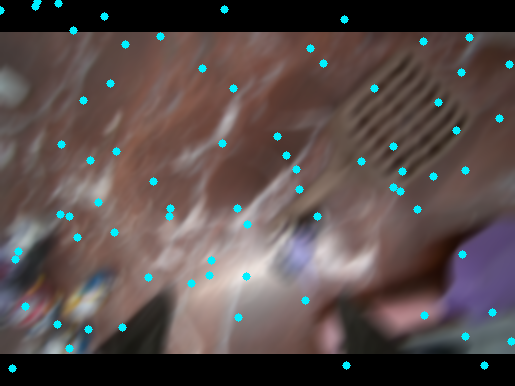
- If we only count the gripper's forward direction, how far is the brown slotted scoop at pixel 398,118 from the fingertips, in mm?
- ~98 millimeters
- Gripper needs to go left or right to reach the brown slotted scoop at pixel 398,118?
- right
